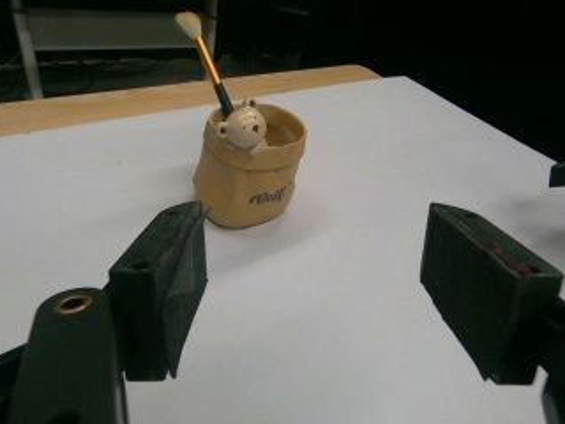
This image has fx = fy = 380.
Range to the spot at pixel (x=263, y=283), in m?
0.279 m
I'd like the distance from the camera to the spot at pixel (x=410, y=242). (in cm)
35.0 cm
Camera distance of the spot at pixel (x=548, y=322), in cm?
6.9 cm
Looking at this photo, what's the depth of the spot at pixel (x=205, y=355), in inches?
9.0 in
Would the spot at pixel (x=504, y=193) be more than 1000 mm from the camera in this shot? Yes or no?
no
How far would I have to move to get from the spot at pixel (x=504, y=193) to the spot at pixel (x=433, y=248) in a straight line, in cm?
42.1 cm
